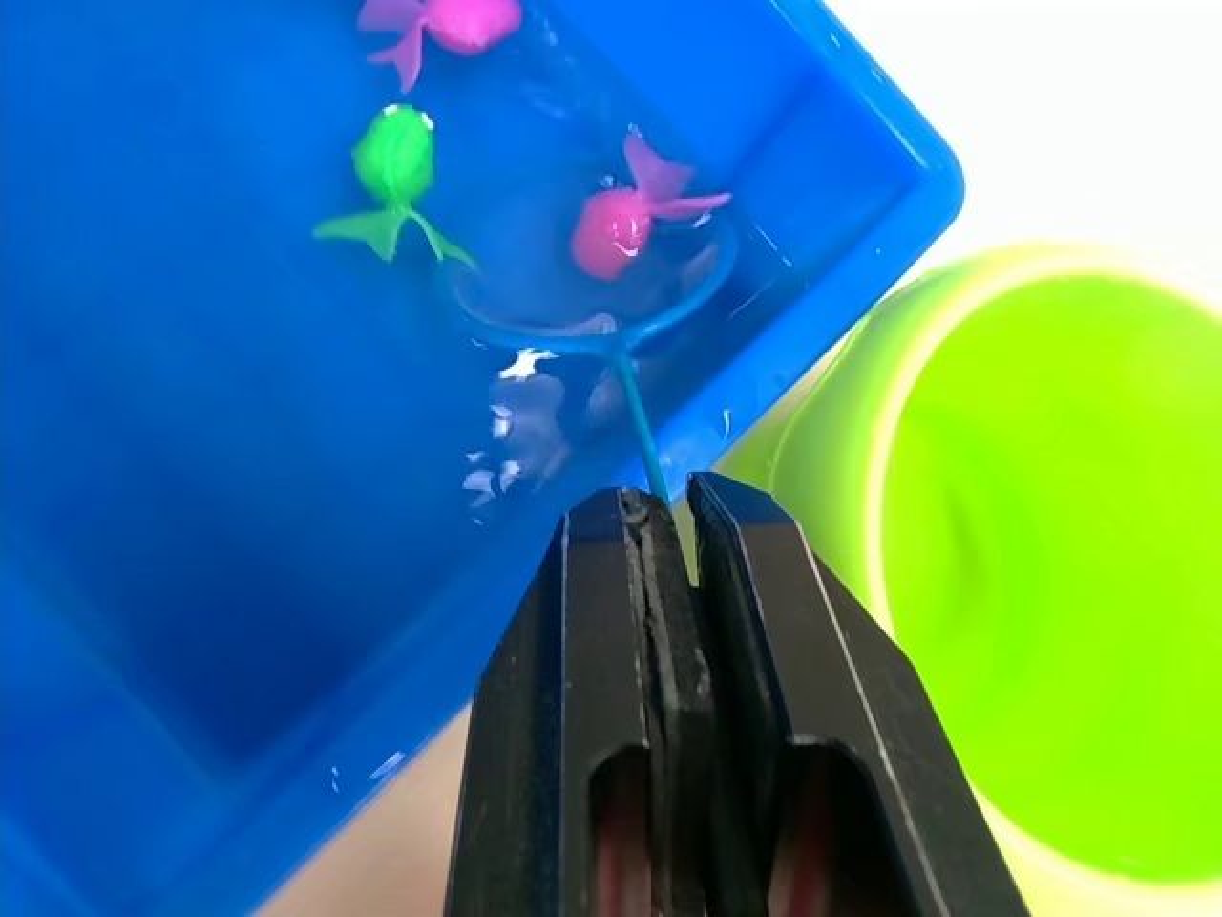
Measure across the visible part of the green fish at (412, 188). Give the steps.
Real size ≈ 3.3 cm
Edge pixels: (388, 261), (433, 127)
Size in pixels = √((433 − 388)² + (261 − 127)²) = 141 px
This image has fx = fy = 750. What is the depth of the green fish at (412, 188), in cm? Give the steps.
Distance = focal length × real size ÷ size in pixels = 750 × 3.3 ÷ 141 = 17.6 cm
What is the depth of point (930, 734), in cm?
5.9
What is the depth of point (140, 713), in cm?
14.5
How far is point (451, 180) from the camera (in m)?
0.18
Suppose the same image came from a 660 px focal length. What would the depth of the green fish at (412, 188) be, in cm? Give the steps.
Distance = focal length × real size ÷ size in pixels = 660 × 3.3 ÷ 141 = 15.4 cm
